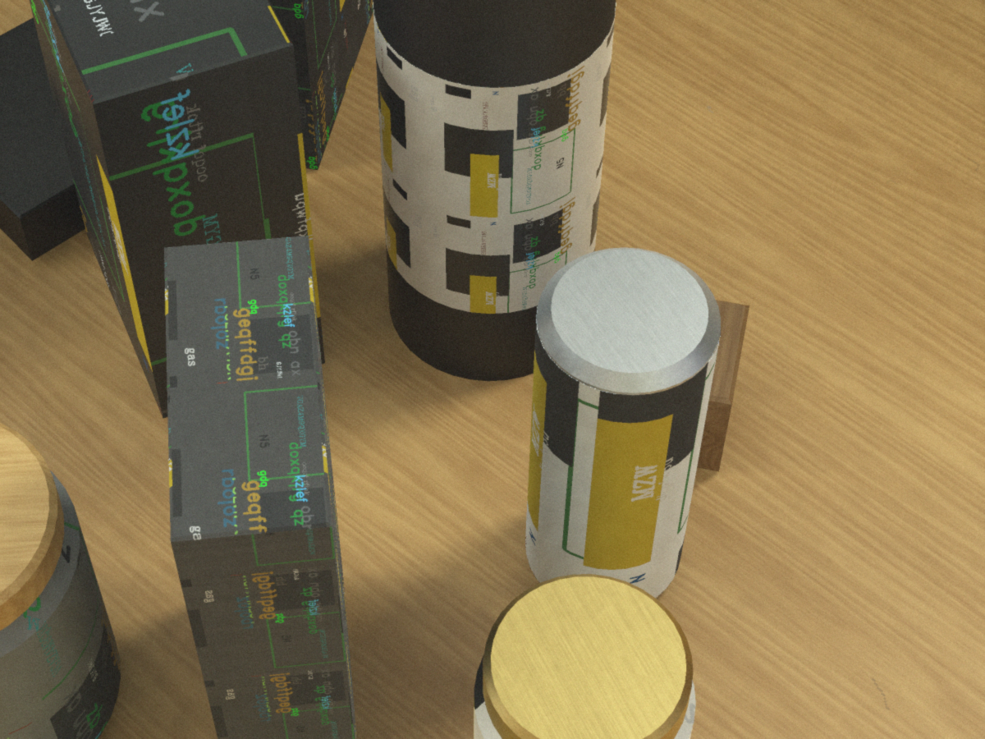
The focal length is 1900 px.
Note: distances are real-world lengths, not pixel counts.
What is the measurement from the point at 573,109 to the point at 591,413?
0.349 feet

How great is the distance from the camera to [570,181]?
62.0cm

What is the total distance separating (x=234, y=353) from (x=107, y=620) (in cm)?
15.6

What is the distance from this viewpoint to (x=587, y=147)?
61.6 cm

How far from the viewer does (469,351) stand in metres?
0.680

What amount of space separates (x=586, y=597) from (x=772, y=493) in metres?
0.172

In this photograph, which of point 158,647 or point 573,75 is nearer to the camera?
point 573,75

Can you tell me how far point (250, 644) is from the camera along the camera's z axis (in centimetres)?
48.9

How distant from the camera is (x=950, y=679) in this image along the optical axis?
62.3 cm

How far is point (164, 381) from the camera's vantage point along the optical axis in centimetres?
66.4

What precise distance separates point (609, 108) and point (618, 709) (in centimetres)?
34.4

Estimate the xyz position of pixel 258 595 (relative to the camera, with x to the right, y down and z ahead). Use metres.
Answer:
(-0.058, 0.056, 0.469)

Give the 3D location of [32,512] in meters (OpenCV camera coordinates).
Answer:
(-0.129, 0.040, 0.531)

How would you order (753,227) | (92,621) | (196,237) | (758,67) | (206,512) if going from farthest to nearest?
1. (758,67)
2. (753,227)
3. (196,237)
4. (92,621)
5. (206,512)

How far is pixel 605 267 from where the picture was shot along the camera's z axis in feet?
1.810

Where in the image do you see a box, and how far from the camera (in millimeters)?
(175, 139), 577 millimeters

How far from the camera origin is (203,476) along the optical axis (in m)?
0.455

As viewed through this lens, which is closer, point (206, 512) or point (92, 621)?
point (206, 512)
